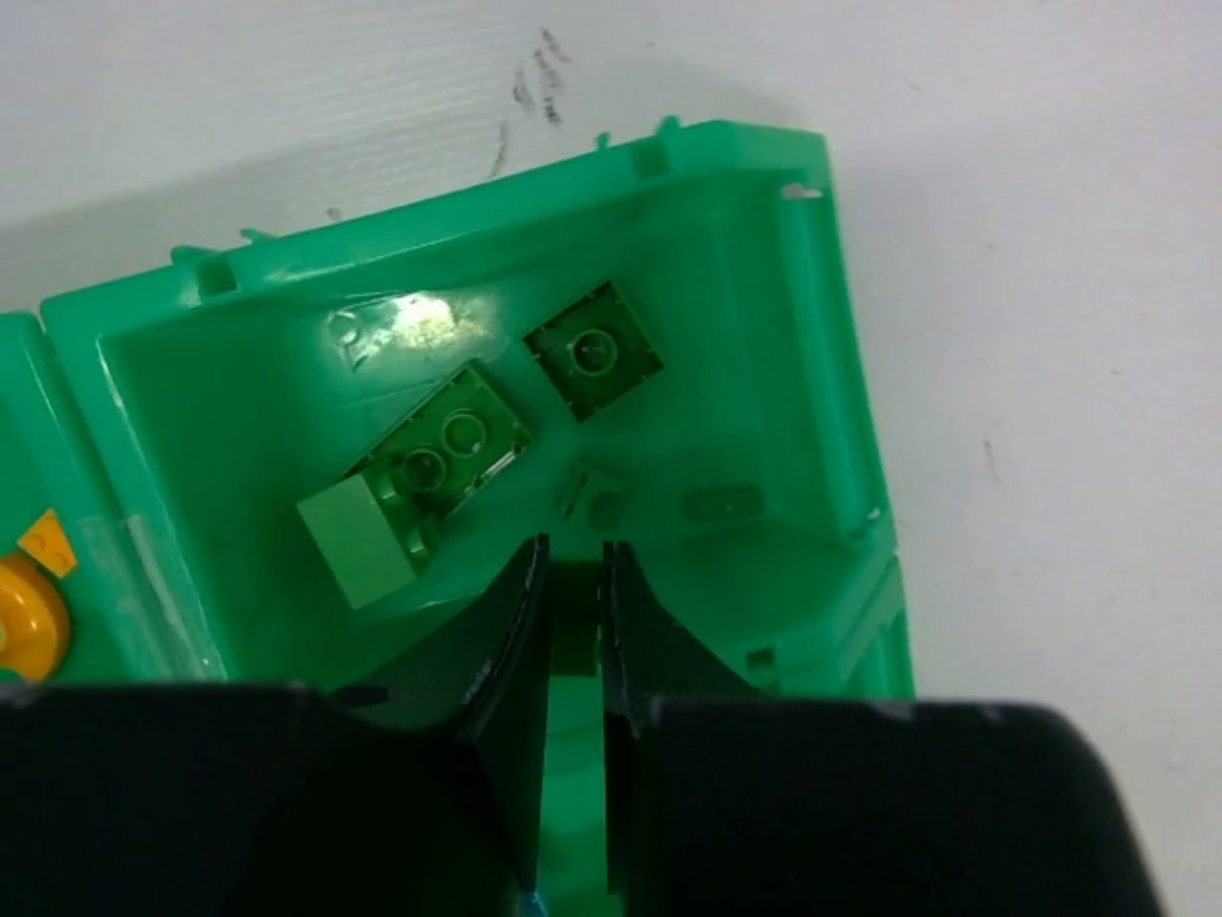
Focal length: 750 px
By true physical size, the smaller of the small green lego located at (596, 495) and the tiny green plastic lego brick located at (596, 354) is the small green lego.
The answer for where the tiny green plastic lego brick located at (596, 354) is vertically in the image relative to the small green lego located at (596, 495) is up.
